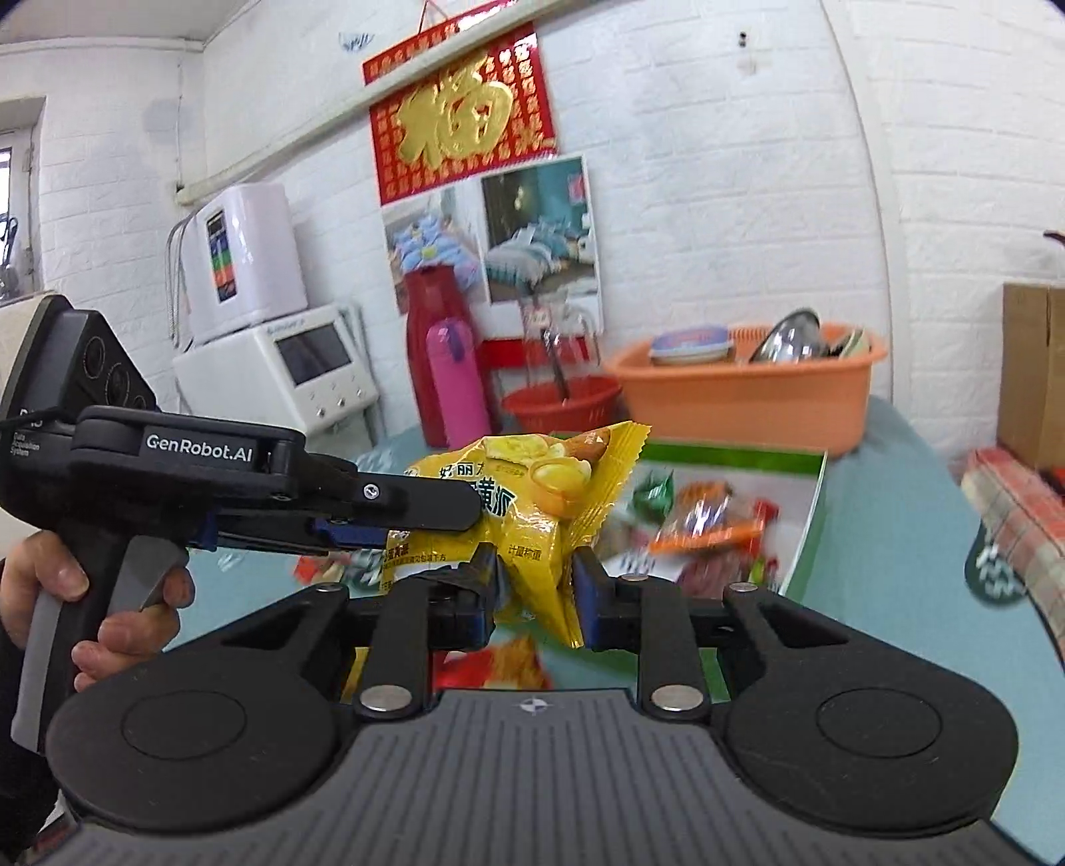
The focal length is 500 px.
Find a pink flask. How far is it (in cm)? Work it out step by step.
Pixel: (449, 341)
Opposite edges: (434, 386), (480, 377)
Size in pixels = sqrt((480 - 434)**2 + (386 - 377)**2) = 47 px
Physical size ~ 6.4 cm
Depth = focal length * physical size / size in pixels = 500 * 6.4 / 47 = 68.1 cm
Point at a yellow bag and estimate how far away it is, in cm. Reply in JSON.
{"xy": [549, 491], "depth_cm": 14.2}
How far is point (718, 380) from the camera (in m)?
0.469
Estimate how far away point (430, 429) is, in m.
0.791
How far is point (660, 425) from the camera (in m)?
0.533
